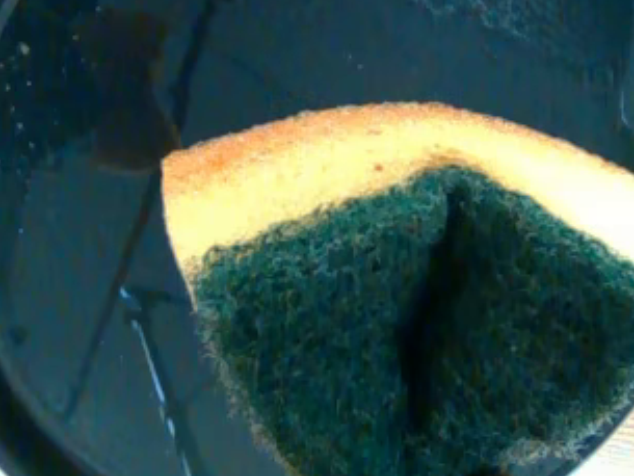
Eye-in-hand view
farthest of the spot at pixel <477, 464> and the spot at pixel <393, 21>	The spot at pixel <393, 21>.
